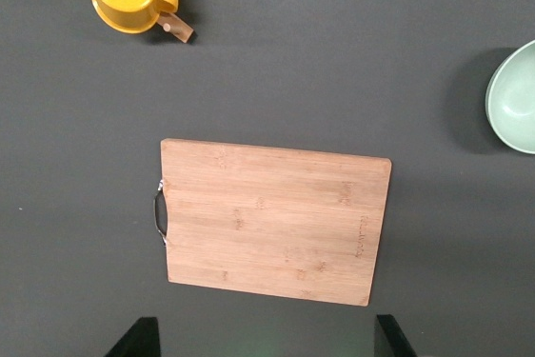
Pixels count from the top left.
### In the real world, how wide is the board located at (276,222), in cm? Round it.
~33 cm

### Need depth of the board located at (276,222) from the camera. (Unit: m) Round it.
~0.55 m

